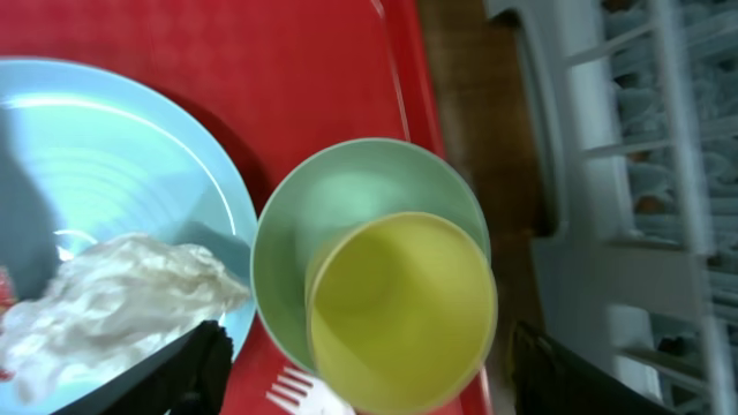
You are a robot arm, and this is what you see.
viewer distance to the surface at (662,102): 16.6 cm
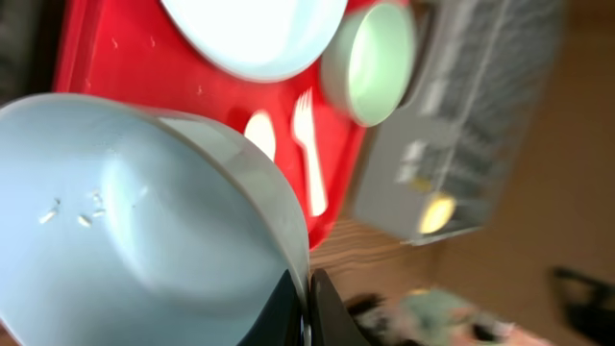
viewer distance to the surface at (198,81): 22.2 cm
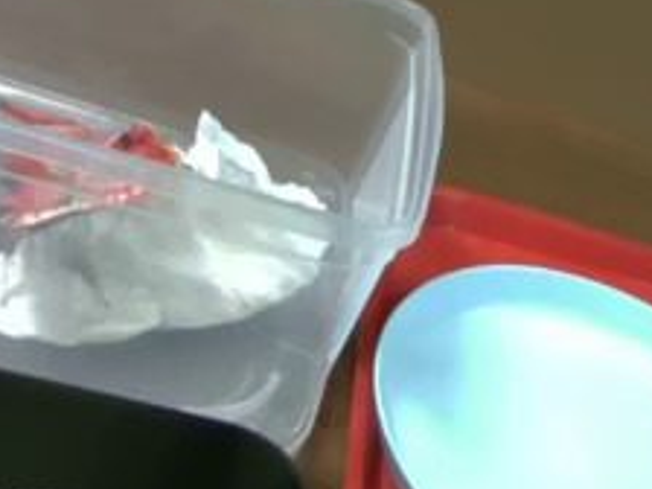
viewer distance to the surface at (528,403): 37.0 cm
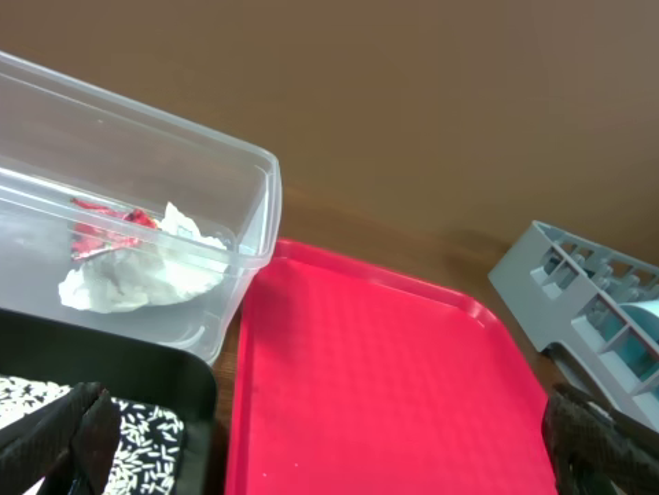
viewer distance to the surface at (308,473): 27.1 cm
